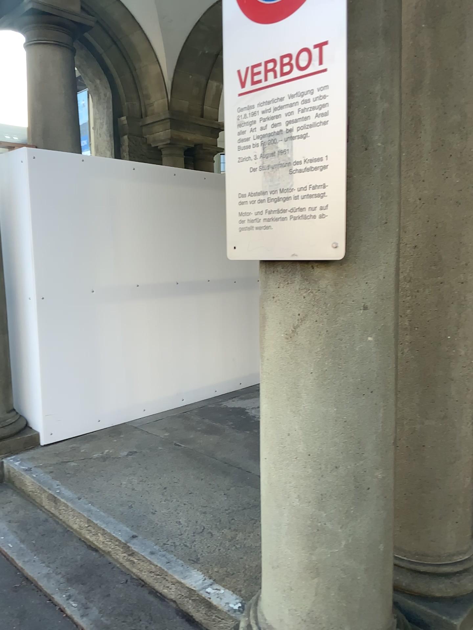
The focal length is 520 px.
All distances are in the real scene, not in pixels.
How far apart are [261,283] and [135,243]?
2.94 meters

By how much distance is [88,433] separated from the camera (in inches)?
158

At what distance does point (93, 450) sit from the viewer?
143 inches

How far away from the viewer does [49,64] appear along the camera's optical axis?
3781 millimetres

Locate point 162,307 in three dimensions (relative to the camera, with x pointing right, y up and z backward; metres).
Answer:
(-0.63, 0.00, -4.51)

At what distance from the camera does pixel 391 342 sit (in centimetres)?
150

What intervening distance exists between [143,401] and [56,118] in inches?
90.9

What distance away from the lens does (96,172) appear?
3949mm

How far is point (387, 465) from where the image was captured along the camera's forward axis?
1476 millimetres

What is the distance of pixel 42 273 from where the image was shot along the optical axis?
371 centimetres

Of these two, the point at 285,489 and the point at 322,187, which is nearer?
the point at 322,187

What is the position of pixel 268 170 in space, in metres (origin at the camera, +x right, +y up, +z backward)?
(0.09, 0.38, -1.42)

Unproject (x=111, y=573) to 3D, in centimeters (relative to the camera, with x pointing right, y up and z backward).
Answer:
(-60, -128, -251)

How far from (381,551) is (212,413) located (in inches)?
120

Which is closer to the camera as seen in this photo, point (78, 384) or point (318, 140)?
point (318, 140)

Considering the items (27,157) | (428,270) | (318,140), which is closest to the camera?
(318,140)

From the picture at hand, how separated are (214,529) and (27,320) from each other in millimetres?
2089

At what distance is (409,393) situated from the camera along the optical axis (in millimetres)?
1979

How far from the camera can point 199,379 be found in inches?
192

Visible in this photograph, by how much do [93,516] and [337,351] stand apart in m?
2.05

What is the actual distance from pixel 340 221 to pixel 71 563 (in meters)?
2.24

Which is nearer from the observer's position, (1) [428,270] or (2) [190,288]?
(1) [428,270]

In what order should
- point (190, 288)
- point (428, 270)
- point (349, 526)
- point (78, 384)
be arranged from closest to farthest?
point (349, 526) < point (428, 270) < point (78, 384) < point (190, 288)
